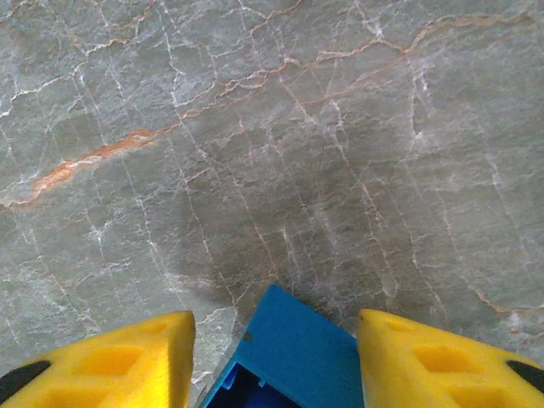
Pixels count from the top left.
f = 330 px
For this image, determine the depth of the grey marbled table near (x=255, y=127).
It's about 10.1 cm away.
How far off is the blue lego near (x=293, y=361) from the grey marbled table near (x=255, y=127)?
Roughly 6.6 cm in a straight line.
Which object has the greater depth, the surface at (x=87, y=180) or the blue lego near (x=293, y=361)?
I think the surface at (x=87, y=180).
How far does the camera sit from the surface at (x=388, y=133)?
It's roughly 9.4 cm from the lens.
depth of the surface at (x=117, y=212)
11.5 cm.
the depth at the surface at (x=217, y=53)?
Close to 10.1 cm.
